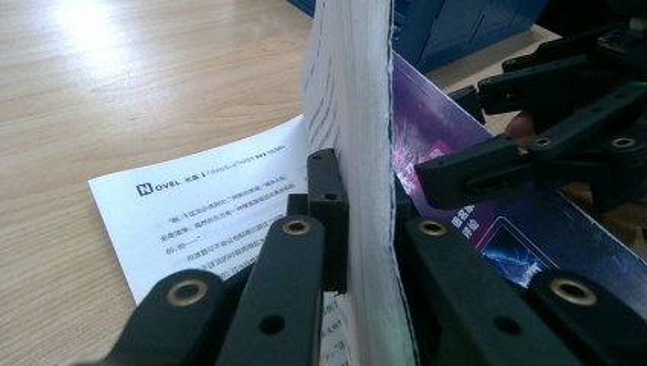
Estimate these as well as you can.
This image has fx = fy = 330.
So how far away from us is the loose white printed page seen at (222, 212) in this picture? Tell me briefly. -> 6.3 inches from the camera.
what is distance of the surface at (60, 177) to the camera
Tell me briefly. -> Roughly 6.2 inches.
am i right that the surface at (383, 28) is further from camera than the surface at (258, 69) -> No.
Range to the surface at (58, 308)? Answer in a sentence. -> I'd estimate 4.8 inches.
